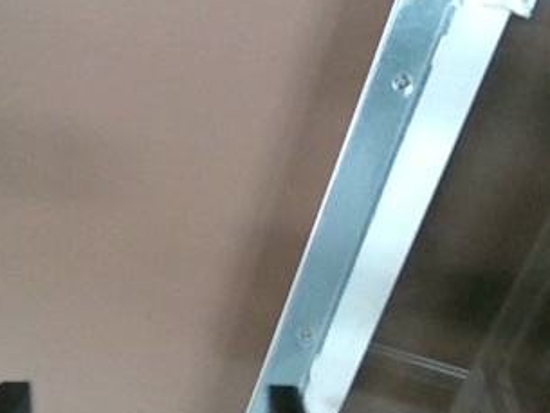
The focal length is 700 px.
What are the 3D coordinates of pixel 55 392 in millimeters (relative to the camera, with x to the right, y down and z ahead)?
(-122, 103, 378)

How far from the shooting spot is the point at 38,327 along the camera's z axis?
14.20 inches

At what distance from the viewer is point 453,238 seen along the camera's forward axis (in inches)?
13.33

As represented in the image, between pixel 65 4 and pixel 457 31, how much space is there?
0.533 ft

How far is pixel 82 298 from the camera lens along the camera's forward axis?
353 millimetres

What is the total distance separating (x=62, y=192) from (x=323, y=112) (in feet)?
0.43

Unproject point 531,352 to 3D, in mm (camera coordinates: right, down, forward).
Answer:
(126, 72, 364)

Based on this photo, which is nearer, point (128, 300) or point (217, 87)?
point (217, 87)

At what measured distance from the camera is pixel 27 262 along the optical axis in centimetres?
34.5

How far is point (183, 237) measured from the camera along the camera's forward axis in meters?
0.34

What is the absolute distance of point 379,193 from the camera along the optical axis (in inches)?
11.52

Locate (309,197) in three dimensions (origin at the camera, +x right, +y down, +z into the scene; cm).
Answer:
(1.5, -0.5, 33.0)

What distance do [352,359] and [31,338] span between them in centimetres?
16.9

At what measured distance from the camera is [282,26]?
11.66 inches

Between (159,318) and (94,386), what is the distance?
59 mm

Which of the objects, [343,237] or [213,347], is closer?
[343,237]

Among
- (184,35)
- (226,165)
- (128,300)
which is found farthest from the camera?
(128,300)

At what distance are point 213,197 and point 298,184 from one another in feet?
0.13

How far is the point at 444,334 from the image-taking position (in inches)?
14.18

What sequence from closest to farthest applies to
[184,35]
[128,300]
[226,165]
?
[184,35]
[226,165]
[128,300]

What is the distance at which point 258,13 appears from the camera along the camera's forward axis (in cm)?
29.4

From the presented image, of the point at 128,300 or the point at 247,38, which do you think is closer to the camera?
the point at 247,38

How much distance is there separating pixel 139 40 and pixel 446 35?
128mm
